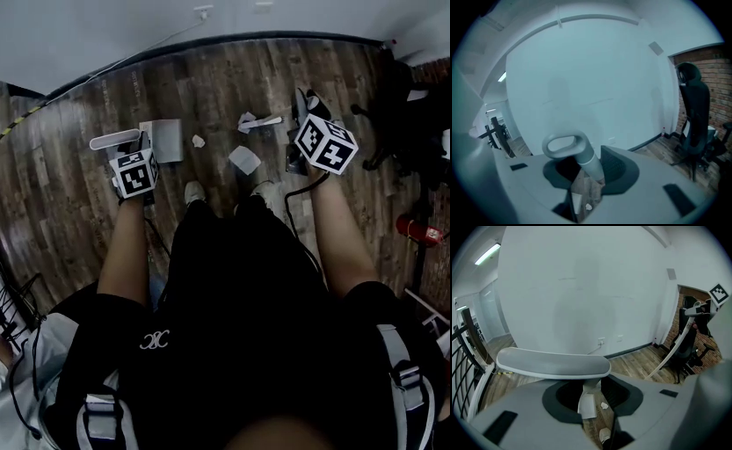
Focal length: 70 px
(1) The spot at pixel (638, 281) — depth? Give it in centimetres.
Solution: Close to 57.4 centimetres.
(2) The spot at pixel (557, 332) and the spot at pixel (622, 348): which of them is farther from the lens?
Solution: Looks like the spot at pixel (622, 348).
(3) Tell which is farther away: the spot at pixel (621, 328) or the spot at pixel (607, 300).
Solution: The spot at pixel (621, 328), it's more distant.
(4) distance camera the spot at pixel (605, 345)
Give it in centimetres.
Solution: 91.8 centimetres from the camera.
